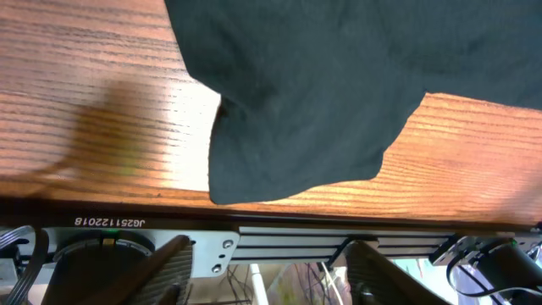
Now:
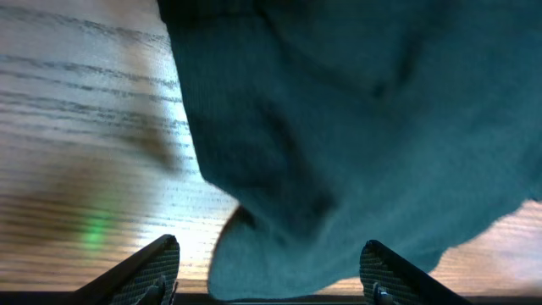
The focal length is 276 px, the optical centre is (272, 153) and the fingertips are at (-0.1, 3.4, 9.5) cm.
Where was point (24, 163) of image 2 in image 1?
[88, 79]
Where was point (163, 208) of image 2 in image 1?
[169, 114]
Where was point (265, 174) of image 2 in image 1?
[223, 65]
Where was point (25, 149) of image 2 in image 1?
[89, 68]
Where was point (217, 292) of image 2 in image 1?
[217, 196]
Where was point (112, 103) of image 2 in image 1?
[133, 32]
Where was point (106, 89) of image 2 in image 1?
[129, 23]
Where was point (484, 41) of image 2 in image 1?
out of view
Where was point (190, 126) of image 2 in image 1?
[178, 44]
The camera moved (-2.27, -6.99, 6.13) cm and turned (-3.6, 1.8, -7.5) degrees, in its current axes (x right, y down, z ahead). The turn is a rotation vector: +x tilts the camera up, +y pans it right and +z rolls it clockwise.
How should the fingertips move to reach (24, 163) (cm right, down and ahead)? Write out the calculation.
Match in image 1: (88, 79)
Lens distortion: small
With the camera's turn undone = (88, 79) rotated by (3.6, -1.8, 7.5) degrees = (84, 33)
Parallax in y = 33 - 163 = -130 px
Pixels from centre = 33 - 153 = -120 px
Depth = (focal length · move down - pixels from centre · move ahead) / parallax = (276 · (-6.99) - (-120) · 6.13) / (-130) = (-1929.24 - (-735.6)) / (-130) = -1193.64 / (-130) = 9.2 cm
Right of the camera = (x - centre x) · depth / focal length = (24 - 272) · 9.2 / 276 = -8.3 cm
Down from the camera = (y - centre y) · depth / focal length = (163 - 153) · 9.2 / 276 = 0.3 cm
From the fingertips = (right, down, depth) - fingertips = (-8.3, 0.3, 9.2) - (-0.1, 3.4, 9.5) = (-8.2, -3.1, -0.3) cm
Is that point where the fingertips would close? no
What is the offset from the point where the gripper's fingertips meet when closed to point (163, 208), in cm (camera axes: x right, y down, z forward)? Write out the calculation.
Match in image 1: (169, 114)
Lens distortion: small
With the camera's turn undone = (169, 114) rotated by (3.6, -1.8, 7.5) degrees = (165, 82)
Parallax in y = 82 - 208 = -126 px
Pixels from centre = 82 - 153 = -71 px
Depth = (focal length · move down - pixels from centre · move ahead) / parallax = (276 · (-6.99) - (-71) · 6.13) / (-126) = (-1929.24 - (-435.23)) / (-126) = -1494.01 / (-126) = 11.9 cm
Right of the camera = (x - centre x) · depth / focal length = (163 - 272) · 11.9 / 276 = -4.7 cm
Down from the camera = (y - centre y) · depth / focal length = (208 - 153) · 11.9 / 276 = 2.4 cm
From the fingertips = (right, down, depth) - fingertips = (-4.7, 2.4, 11.9) - (-0.1, 3.4, 9.5) = (-4.6, -1.0, 2.4) cm
Is that point where the fingertips would close? no
